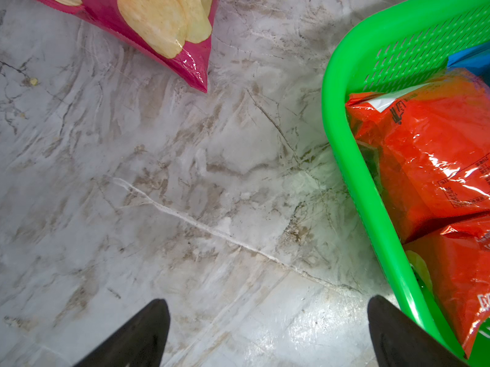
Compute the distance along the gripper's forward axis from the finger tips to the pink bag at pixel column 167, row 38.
0.160 meters
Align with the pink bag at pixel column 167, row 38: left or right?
left
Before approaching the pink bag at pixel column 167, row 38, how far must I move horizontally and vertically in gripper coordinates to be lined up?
left 0.089 meters; up 0.118 meters
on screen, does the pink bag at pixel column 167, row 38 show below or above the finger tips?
above
